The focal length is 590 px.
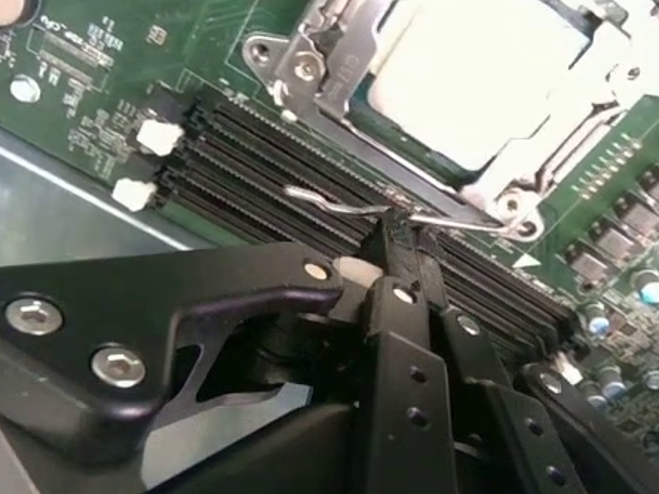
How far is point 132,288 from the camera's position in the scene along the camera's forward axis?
0.084 m

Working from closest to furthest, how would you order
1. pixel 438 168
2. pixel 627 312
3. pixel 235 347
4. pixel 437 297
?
pixel 235 347
pixel 437 297
pixel 438 168
pixel 627 312

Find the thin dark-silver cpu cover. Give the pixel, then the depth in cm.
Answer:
(331, 6), 14.8 cm

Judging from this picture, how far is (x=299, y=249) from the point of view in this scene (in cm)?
11.5

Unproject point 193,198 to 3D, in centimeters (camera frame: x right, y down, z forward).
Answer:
(-4.1, -1.5, 18.2)

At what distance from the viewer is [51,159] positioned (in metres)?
0.184

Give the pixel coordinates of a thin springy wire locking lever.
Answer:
(345, 209)

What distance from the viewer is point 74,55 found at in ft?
0.550

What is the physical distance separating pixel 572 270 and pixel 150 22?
14.5 centimetres

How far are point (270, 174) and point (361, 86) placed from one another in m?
0.038

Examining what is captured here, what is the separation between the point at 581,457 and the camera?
0.099 metres

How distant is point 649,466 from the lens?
99 millimetres

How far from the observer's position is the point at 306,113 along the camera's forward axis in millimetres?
165

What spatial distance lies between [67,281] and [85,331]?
10 mm

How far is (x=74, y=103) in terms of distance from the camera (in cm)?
17.5

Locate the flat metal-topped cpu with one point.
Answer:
(480,61)

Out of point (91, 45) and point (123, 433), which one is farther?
point (91, 45)

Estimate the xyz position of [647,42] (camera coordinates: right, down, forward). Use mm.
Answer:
(80, -52, 147)

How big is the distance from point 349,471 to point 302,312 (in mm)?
38
